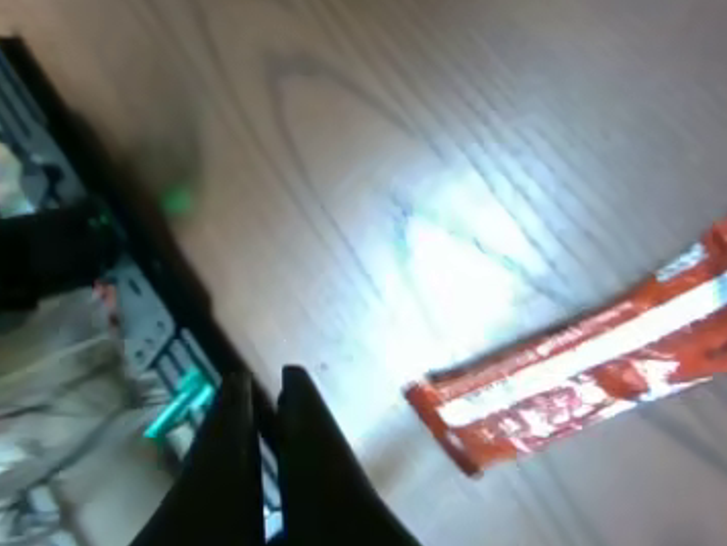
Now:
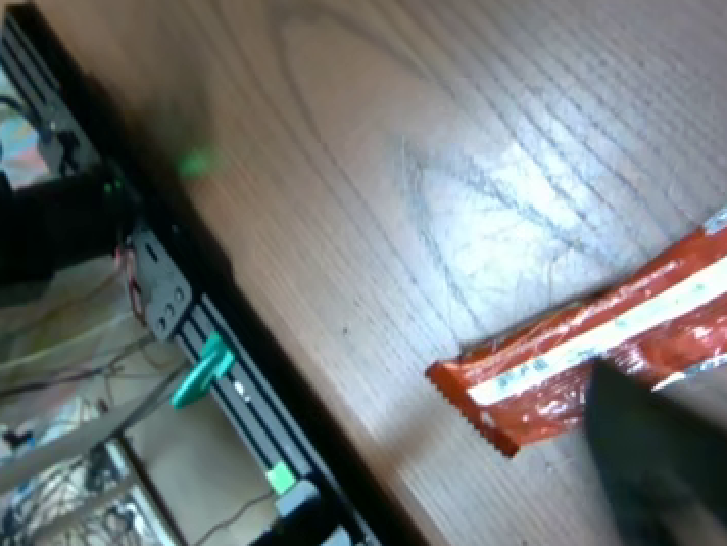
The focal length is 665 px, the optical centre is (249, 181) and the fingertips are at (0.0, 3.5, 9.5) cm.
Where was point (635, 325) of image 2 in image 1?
[592, 357]
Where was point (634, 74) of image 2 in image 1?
[600, 145]
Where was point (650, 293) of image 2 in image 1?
[608, 329]
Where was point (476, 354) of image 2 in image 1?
[450, 375]
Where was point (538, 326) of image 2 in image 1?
[506, 353]
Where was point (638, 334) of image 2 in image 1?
[594, 365]
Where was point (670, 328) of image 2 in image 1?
[623, 361]
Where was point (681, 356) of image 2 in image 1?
[631, 387]
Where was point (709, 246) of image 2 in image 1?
[659, 291]
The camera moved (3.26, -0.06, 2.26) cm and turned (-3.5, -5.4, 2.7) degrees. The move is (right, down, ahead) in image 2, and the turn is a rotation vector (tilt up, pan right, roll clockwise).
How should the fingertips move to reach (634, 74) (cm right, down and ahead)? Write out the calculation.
Same point in image 1: (600, 145)
Lens distortion: small
With the camera's turn undone = (600, 145) rotated by (3.5, 5.4, -2.7) degrees = (684, 82)
Disparity in x = 684 - 634 = 50 px
Pixels from centre = 684 - 249 = 435 px
Depth = (focal length · move right - pixels from centre · move ahead) / disparity = (665 · 3.26 - 435 · 2.26) / 50 = (2167.9 - 983.1) / 50 = 1184.8 / 50 = 23.7 cm
Right of the camera = (x - centre x) · depth / focal length = (634 - 249) · 23.7 / 665 = 13.7 cm
Down from the camera = (y - centre y) · depth / focal length = (74 - 181) · 23.7 / 665 = -3.8 cm
Offset = (right, down, depth) - fingertips = (13.7, -3.8, 23.7) - (0.0, 3.5, 9.5) = (13.7, -7.3, 14.2) cm
Is that point where the fingertips would close? no
